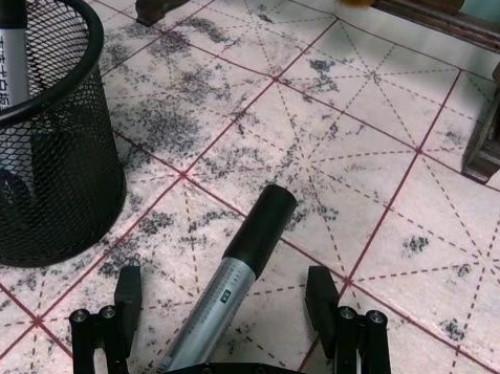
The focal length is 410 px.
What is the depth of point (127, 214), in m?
0.213
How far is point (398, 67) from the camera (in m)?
0.295
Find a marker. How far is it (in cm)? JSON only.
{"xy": [245, 258], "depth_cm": 18.2}
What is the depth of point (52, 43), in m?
0.192
